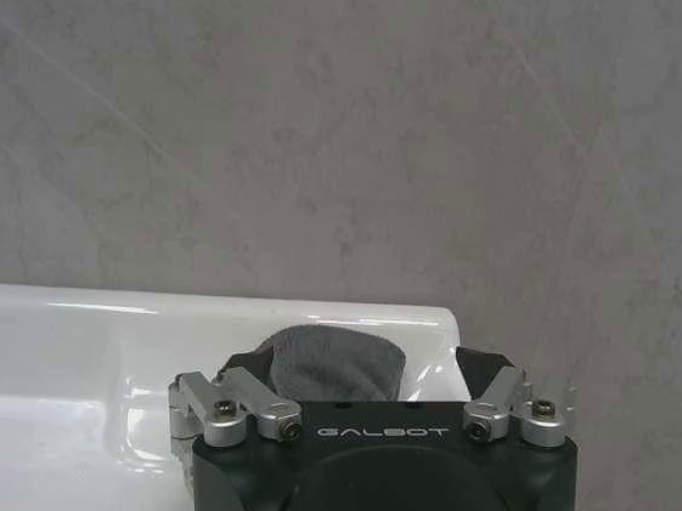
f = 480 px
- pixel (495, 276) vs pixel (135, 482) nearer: pixel (135, 482)
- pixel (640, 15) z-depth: 0.277 m
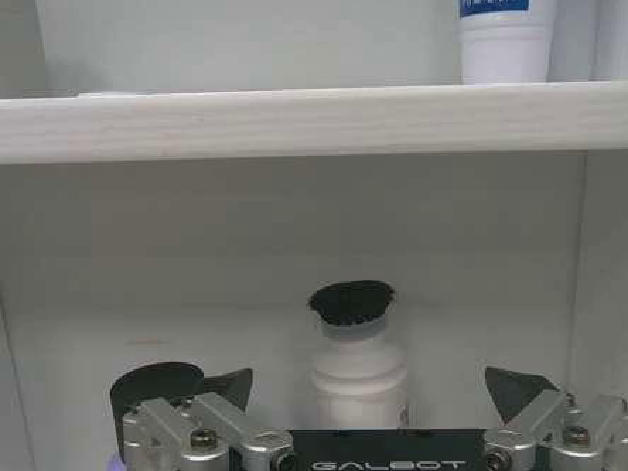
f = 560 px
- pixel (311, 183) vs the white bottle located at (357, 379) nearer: the white bottle located at (357, 379)
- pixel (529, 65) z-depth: 0.191 m
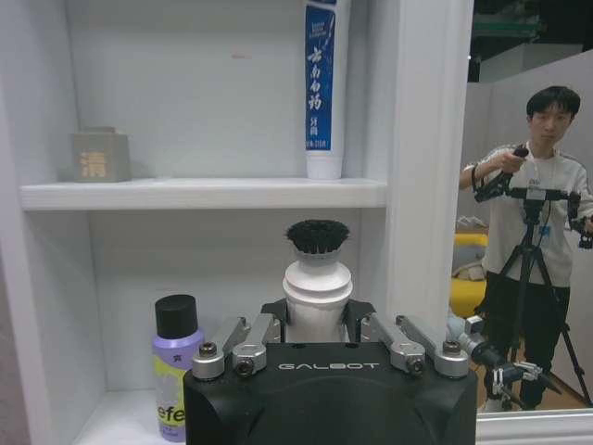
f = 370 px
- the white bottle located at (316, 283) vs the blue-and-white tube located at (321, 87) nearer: the white bottle
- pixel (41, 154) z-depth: 0.271 m
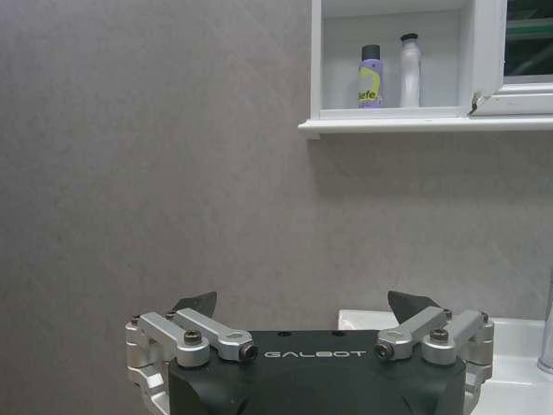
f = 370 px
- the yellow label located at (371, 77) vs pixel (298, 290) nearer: the yellow label located at (371, 77)
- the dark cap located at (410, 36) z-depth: 0.679 m
